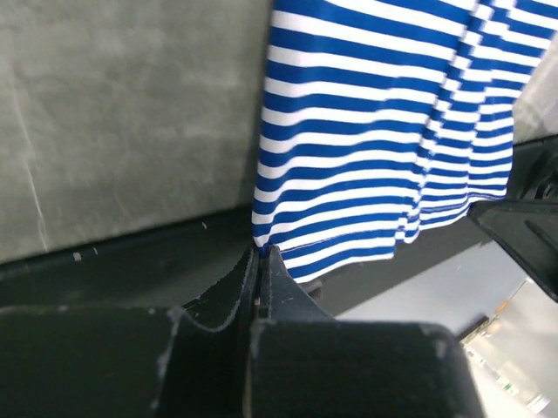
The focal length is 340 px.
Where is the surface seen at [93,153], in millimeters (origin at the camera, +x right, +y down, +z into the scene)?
(-56, -17, 103)

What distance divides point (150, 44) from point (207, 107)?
26 mm

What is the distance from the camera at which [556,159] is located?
1.051ft

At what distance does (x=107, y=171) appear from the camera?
108 millimetres

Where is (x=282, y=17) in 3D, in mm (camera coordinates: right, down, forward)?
(1, -62, 109)

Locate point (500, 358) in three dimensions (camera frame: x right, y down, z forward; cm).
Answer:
(47.3, 31.3, 71.8)

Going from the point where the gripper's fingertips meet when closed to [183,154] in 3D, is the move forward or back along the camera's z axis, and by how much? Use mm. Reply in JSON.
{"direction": "back", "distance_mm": 30}

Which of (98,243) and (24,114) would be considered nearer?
(24,114)

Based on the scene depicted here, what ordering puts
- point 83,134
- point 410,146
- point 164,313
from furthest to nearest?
point 410,146, point 83,134, point 164,313

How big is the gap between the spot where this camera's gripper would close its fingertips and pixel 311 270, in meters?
0.04

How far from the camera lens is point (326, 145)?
5.69 inches

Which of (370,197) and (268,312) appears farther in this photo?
(370,197)

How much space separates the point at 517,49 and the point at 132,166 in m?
0.20

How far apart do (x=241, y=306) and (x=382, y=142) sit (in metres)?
0.11

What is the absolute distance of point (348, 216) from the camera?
0.17 m

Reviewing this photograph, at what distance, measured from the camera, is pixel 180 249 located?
0.462ft

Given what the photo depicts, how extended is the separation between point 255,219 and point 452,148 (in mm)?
123

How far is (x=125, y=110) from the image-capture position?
0.10 metres

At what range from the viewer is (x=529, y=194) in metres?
0.34

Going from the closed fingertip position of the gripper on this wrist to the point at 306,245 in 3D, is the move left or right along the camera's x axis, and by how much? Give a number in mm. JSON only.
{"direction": "right", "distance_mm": 20}

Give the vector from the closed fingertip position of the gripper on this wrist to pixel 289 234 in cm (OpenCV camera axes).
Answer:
(1.1, -0.7, 0.8)

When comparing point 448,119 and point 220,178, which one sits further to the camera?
point 448,119

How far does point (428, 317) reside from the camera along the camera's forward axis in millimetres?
429

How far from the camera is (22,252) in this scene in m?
0.11

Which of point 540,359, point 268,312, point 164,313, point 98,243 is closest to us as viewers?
point 164,313

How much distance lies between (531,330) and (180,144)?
901mm

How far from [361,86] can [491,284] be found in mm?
534
